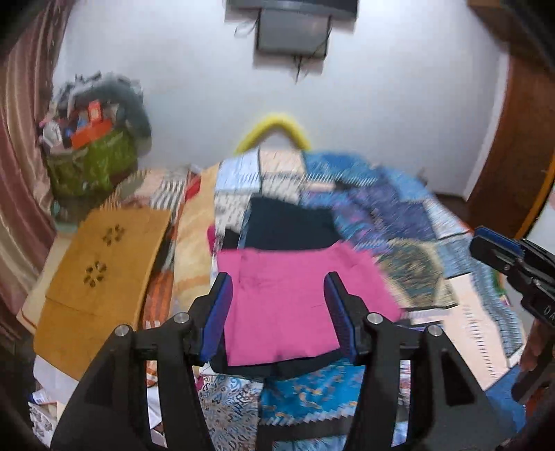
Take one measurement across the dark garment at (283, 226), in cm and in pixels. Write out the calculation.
Physical size ≈ 17.7 cm
Opposite edges: (247, 221), (339, 235)
Size in pixels = sqrt((339 - 247)^2 + (235 - 221)^2) = 93 px
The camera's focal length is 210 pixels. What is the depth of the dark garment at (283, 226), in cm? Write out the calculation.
Distance from the camera = focal length * physical size / size in pixels = 210 * 17.7 / 93 = 40.0 cm
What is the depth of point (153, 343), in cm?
6.1
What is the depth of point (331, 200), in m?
0.583
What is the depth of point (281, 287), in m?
0.300
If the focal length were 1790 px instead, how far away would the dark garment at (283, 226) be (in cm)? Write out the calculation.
Distance from the camera = focal length * physical size / size in pixels = 1790 * 17.7 / 93 = 340.7 cm
